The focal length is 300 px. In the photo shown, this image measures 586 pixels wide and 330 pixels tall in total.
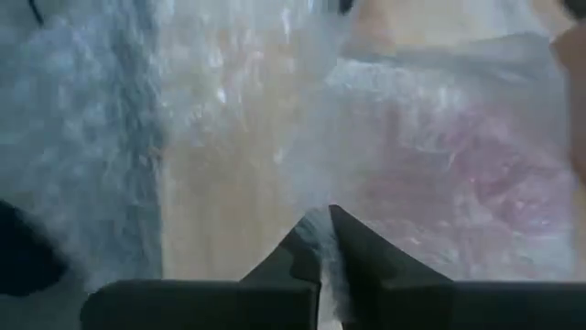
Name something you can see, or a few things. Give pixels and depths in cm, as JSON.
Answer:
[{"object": "mug", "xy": [495, 174], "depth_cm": 27.8}]

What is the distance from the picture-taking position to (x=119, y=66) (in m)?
0.235

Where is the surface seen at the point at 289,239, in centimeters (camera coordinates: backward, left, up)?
(-7.6, 0.1, -1.9)

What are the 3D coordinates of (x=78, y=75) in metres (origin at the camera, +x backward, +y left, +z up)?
(-0.225, 0.165, 0.069)

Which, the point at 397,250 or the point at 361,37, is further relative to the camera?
the point at 361,37

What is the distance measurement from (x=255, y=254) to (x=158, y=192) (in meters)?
0.079

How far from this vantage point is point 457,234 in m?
0.244

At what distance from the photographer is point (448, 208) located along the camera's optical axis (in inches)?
9.91

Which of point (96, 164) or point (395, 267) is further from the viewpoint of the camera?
point (96, 164)

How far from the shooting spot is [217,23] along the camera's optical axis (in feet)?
0.911

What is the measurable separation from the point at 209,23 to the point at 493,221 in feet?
1.023

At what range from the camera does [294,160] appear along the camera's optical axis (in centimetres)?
23.5

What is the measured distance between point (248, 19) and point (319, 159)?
0.161m

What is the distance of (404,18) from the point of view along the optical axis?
0.369m

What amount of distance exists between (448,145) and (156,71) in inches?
10.43

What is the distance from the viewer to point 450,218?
9.77 inches

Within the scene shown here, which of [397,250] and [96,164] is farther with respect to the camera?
[96,164]

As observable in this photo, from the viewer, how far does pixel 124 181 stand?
20.3 cm
